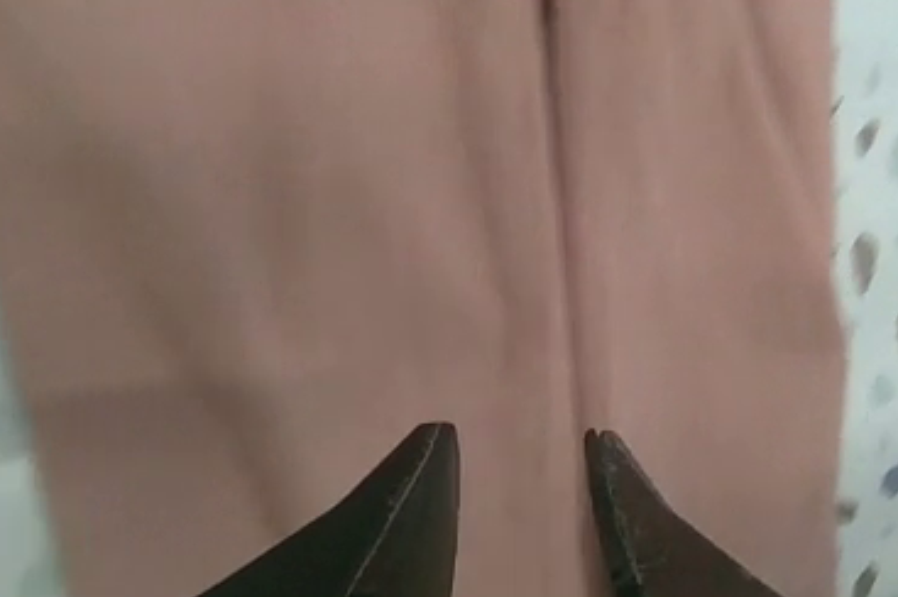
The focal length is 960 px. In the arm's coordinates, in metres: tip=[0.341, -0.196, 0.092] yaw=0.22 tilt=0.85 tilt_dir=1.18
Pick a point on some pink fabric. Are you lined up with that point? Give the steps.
Pink fabric: at (329, 182)
Spot straight below the gripper: (329, 341)
Offset right in the picture ≈ 0.001 m
Offset up in the picture ≈ 0.037 m
Picture right, in the arm's axes = (cos(yaw), sin(yaw)) = (cos(0.22), sin(0.22)) = (0.976, 0.218)
Picture up, in the arm's axes = (-sin(yaw), cos(yaw)) = (-0.218, 0.976)
Move = offset right × picture right + offset up × picture up = 0.001 × (0.976, 0.218) + 0.037 × (-0.218, 0.976) = (-0.007, 0.036) m
Goal = tip + move = (0.341, -0.196) + (-0.007, 0.036) = (0.334, -0.160) m
Length of the move = √((-0.007)² + 0.036²) = 0.037 m
Lined up (within 0.02 m)? 0.037 ≥ 0.02, so no
